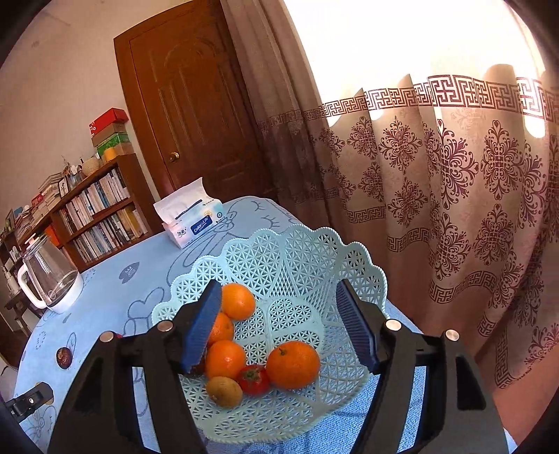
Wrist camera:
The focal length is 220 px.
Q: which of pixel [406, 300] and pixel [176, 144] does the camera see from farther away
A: pixel [176, 144]
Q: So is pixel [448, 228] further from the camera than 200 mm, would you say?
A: Yes
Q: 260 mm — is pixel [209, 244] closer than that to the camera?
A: No
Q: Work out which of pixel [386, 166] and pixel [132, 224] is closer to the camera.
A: pixel [386, 166]
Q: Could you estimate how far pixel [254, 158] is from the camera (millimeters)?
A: 1349
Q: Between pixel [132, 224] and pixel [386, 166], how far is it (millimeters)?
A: 1369
